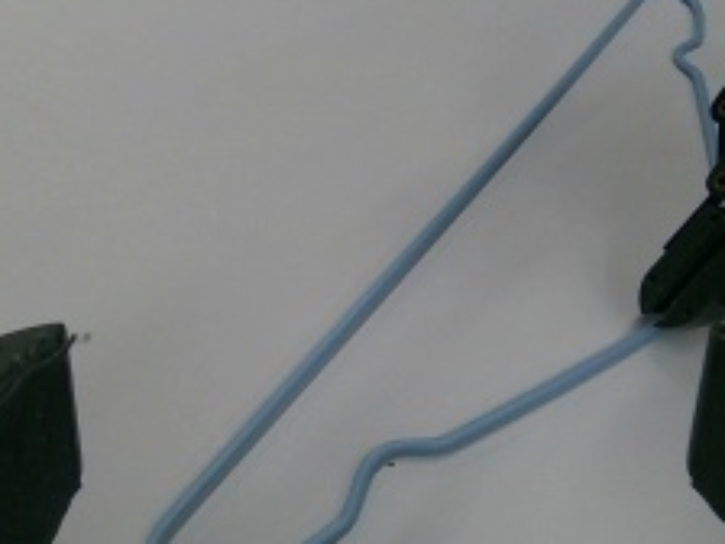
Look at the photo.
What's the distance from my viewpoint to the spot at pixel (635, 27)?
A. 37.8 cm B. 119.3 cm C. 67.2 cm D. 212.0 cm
A. 37.8 cm
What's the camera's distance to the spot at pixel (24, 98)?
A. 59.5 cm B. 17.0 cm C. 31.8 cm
C. 31.8 cm
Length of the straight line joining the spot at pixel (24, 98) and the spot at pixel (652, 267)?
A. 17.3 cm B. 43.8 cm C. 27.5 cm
C. 27.5 cm
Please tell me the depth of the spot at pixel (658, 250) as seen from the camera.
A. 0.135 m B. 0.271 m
B. 0.271 m
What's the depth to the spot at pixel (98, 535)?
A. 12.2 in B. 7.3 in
B. 7.3 in
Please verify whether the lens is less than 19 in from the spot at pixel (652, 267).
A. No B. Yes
B. Yes
